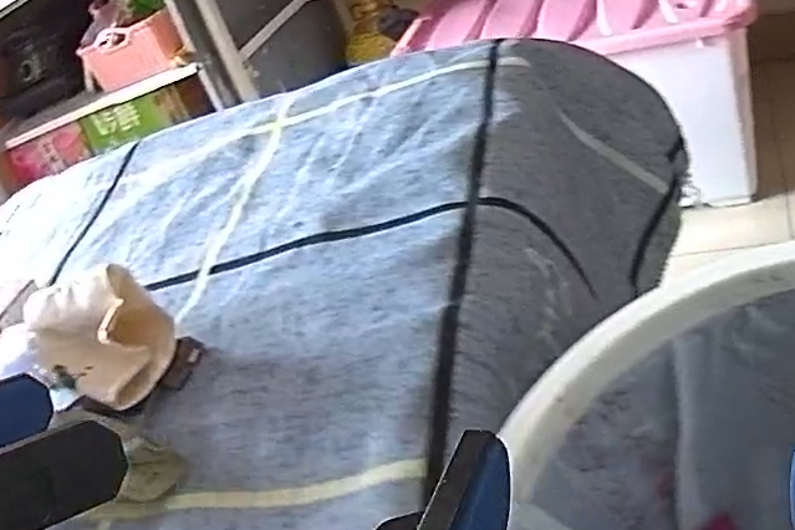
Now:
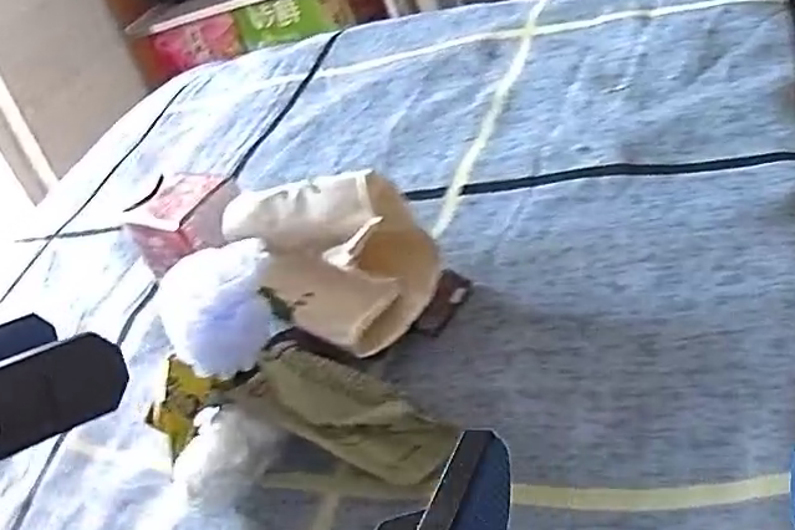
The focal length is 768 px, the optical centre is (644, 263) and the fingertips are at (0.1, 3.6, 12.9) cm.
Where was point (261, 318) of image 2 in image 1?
[52, 388]
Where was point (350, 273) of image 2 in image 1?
[111, 346]
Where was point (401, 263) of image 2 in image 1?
[149, 334]
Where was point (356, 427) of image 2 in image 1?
[119, 464]
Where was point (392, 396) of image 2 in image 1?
[134, 435]
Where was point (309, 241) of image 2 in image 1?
[84, 326]
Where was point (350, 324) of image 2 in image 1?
[111, 386]
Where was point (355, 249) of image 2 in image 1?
[108, 326]
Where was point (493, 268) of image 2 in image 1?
[219, 331]
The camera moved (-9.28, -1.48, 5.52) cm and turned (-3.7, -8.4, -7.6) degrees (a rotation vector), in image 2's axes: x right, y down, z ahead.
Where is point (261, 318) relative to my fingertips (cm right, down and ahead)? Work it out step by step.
In image 1: (52, 388)
Lens distortion: too large to triangulate
Depth ≈ 19.7 cm
Right of the camera ≈ -10.8 cm
Down from the camera ≈ 1.6 cm
From the fingertips = (right, down, depth) − fingertips = (-10.8, 1.6, 19.7) − (0.1, 3.6, 12.9) = (-10.9, -2.0, 6.8) cm
Between the fingers? no
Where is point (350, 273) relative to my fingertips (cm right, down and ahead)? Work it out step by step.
In image 1: (111, 346)
Lens distortion: too large to triangulate
Depth ≈ 25.4 cm
Right of the camera ≈ -10.3 cm
Down from the camera ≈ 0.3 cm
From the fingertips = (right, down, depth) − fingertips = (-10.3, 0.3, 25.4) − (0.1, 3.6, 12.9) = (-10.4, -3.3, 12.5) cm
Between the fingers? no
